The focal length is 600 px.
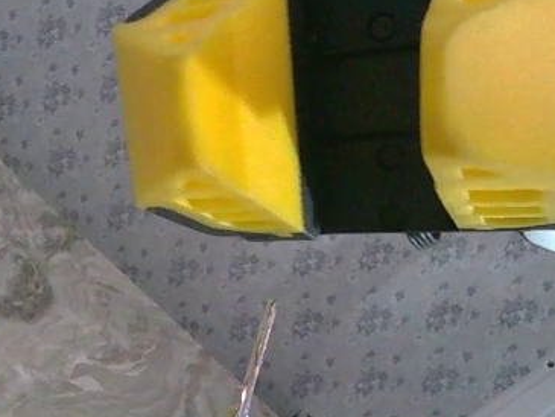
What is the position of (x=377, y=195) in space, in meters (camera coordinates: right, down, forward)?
(0.024, -0.003, 0.152)

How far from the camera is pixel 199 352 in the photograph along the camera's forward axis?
73.6 cm

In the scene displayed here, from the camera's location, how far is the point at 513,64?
0.074 m

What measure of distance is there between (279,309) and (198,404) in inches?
7.96

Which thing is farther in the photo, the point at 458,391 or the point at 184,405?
the point at 458,391

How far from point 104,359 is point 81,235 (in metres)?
0.296

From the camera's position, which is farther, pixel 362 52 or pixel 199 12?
pixel 362 52

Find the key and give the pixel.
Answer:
(251,376)

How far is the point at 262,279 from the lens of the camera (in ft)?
2.631

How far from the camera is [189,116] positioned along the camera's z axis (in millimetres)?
80

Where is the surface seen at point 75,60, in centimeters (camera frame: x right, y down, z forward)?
(-27.4, -20.1, 80.2)

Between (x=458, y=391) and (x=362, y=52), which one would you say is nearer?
(x=362, y=52)

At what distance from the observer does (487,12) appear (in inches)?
2.82

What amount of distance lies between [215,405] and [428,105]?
25.45 inches

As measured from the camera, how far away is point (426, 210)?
15.0cm

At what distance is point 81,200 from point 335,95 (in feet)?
2.409

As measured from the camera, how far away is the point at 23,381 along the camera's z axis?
47.6 cm

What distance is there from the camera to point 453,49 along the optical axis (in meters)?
0.070
